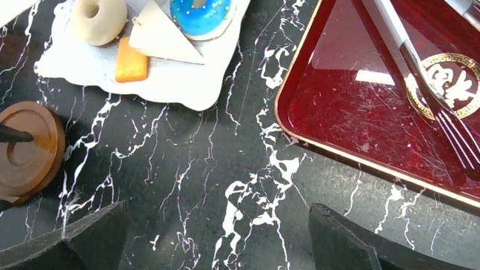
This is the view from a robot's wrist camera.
Input: Which direction, left or right, is a sideways-moving arm going if it passes over the beige donut at <96, 15> before the blue donut at <204, 10>?
Output: right
Input: After a 90-degree clockwise rotation of the image, is the beige donut at <96, 15> positioned below or above the blue donut at <204, 10>?
Output: above
